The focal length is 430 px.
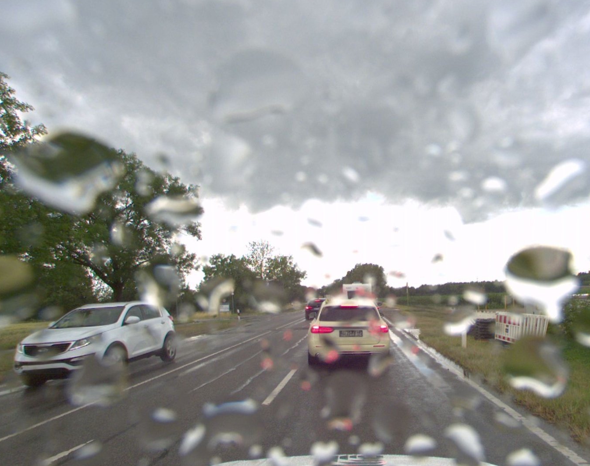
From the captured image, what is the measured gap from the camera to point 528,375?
20.6 feet

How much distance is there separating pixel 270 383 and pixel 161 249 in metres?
33.3

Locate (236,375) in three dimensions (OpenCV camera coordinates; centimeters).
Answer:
(-113, 279, 825)

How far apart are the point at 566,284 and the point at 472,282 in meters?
5.25

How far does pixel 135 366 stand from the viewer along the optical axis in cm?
965

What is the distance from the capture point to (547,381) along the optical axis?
5.92 m

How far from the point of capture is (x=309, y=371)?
850 cm

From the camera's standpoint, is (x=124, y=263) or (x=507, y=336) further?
(x=124, y=263)

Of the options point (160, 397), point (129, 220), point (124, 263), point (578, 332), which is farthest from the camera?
point (129, 220)

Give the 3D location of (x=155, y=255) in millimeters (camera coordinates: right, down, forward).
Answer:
(-10391, 1834, 33710)

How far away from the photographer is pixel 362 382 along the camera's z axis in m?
8.14

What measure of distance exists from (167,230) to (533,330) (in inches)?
894

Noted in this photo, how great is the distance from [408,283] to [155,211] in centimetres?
2458

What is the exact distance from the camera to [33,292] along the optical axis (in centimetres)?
7766

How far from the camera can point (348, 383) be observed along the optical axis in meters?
8.13

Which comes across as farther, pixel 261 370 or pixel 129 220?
pixel 129 220

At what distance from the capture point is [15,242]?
63.9ft

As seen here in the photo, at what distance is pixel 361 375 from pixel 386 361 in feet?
2.45

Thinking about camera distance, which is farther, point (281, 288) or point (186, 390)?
point (281, 288)

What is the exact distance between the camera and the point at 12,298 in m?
76.6

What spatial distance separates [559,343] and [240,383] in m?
10.7

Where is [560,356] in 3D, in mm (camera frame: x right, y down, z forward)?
(7402, 3354, 10744)

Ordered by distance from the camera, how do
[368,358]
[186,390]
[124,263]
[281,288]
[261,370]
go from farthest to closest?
[281,288]
[124,263]
[261,370]
[368,358]
[186,390]
